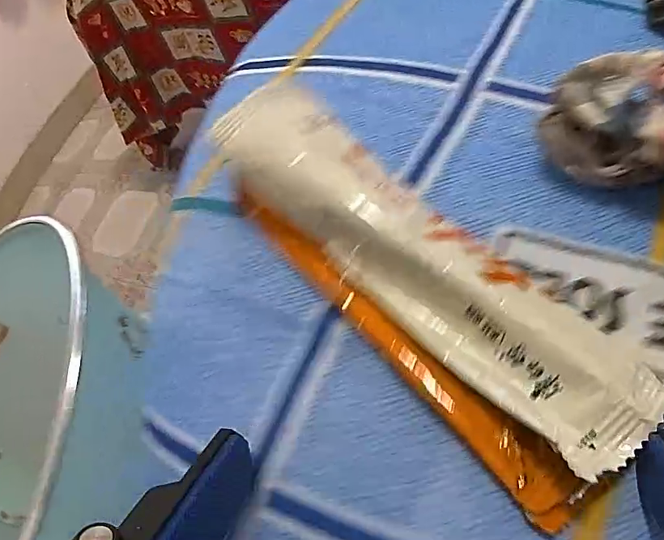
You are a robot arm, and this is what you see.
Input: Could you estimate how much farther the point at <131, 130> is from the camera than the orange wrapper located at <444, 406>? Tell me briefly.
Output: 96.9 centimeters farther.
Input: What is the depth value of the white wrapper located at <444, 285>? Tell me briefly.
Output: Approximately 11.9 centimeters.
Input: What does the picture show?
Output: A slim white packet and a shiny orange one lie on a blue striped cloth, with a crumpled item and part of a printed label nearby.
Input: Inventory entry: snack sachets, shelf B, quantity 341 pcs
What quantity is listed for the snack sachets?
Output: 341 pcs
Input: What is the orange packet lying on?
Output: A blue striped cloth
